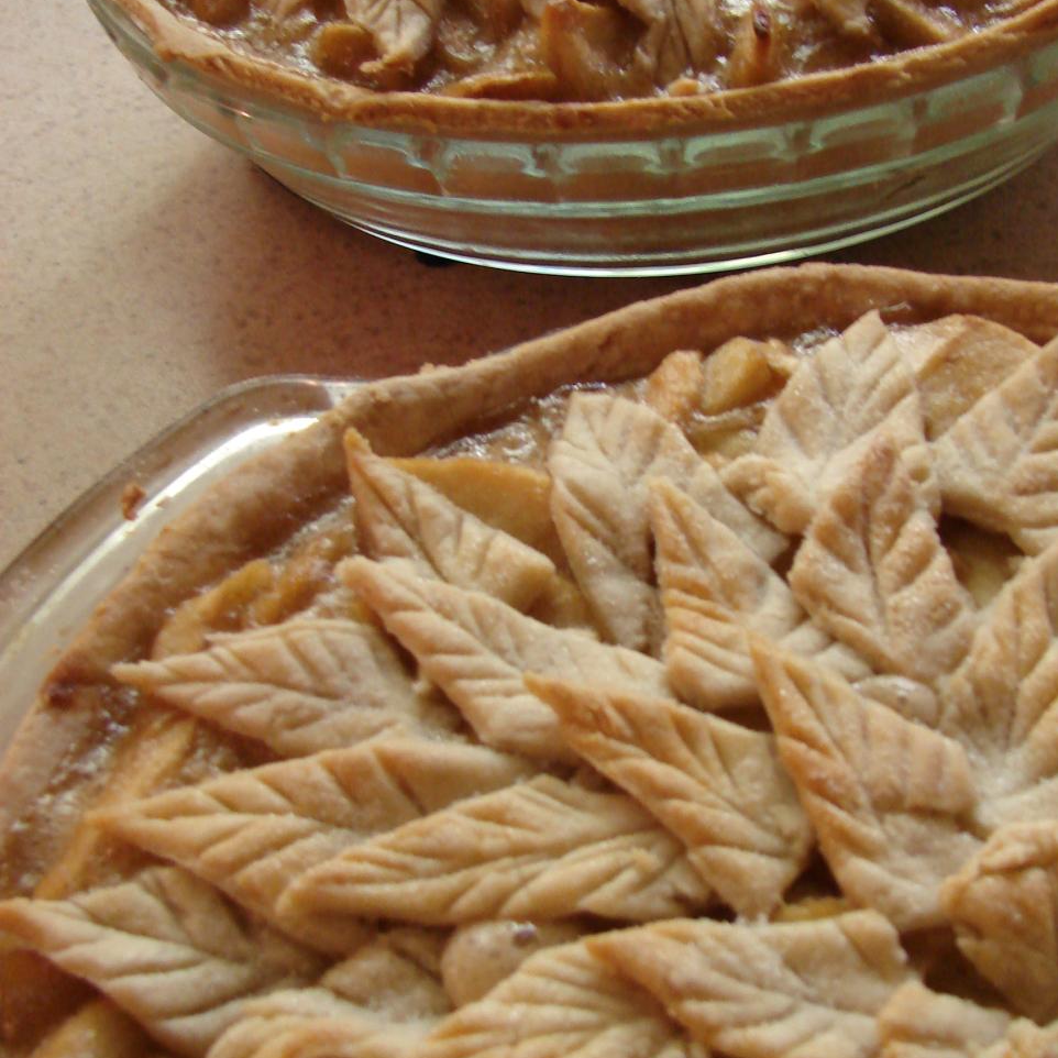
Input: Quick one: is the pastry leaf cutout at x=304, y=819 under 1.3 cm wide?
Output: No
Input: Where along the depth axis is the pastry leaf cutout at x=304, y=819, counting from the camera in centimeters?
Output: Approximately 30.4 cm
